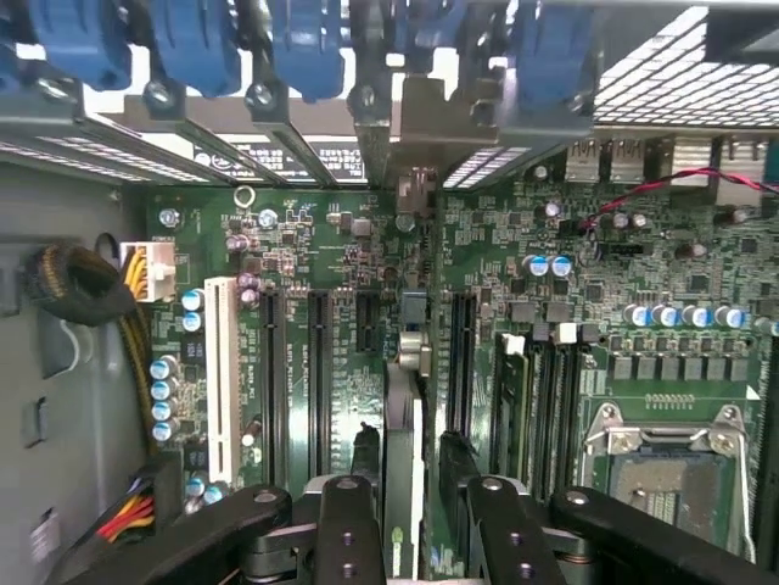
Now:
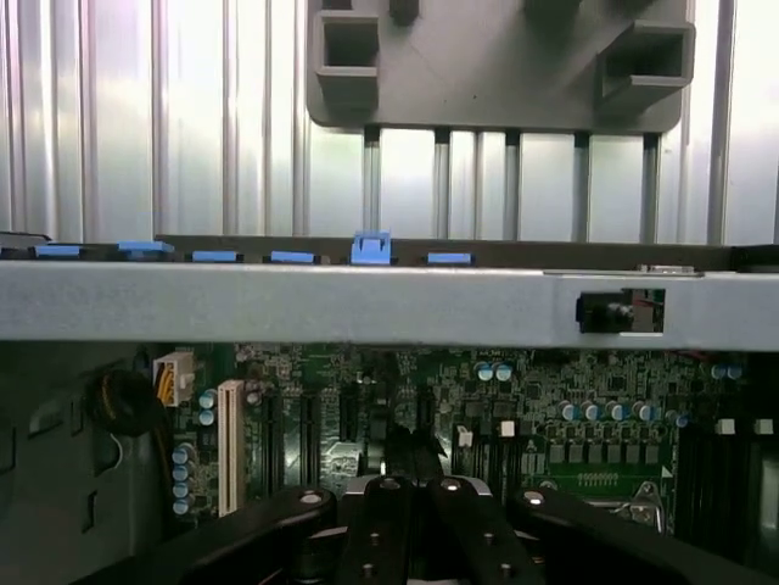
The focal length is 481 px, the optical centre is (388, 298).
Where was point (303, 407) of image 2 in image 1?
[312, 309]
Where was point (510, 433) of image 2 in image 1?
[570, 338]
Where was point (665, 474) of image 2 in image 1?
[750, 396]
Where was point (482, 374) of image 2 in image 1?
[535, 268]
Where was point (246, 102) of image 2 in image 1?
out of view
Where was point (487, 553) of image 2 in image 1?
on the gripper
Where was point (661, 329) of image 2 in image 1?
moved
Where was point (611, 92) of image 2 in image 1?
out of view
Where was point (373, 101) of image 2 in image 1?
out of view
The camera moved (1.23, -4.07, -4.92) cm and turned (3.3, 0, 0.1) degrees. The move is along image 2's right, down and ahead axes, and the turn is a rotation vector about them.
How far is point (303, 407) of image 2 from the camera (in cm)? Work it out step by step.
In image 1: (312, 309)
Lens distortion: small
Without the rotation = (312, 309) rotated by (-3.3, 0, -0.1) degrees = (312, 337)
Parallax in y = 337 - 407 = -70 px
Pixels from centre = 337 - 298 = 39 px
Depth = (focal length * move down - pixels from centre * move ahead) / parallax = (481 * (-4.07) - 39 * (-4.92)) / (-70) = (-1957.67 - (-191.88)) / (-70) = -1765.79 / (-70) = 25.2 cm
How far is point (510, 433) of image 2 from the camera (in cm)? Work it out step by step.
In image 1: (570, 338)
Lens distortion: small
Without the rotation = (570, 338) rotated by (-3.3, 0, -0.1) degrees = (571, 366)
Parallax in y = 366 - 433 = -67 px
Pixels from centre = 366 - 298 = 68 px
Depth = (focal length * move down - pixels from centre * move ahead) / parallax = (481 * (-4.07) - 68 * (-4.92)) / (-67) = (-1957.67 - (-334.56)) / (-67) = -1623.11 / (-67) = 24.2 cm
